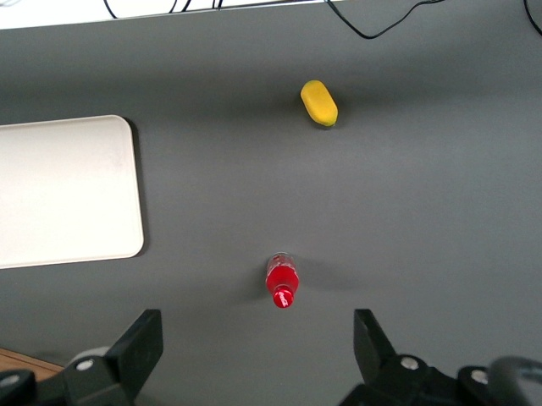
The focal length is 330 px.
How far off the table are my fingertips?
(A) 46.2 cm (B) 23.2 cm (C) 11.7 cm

A

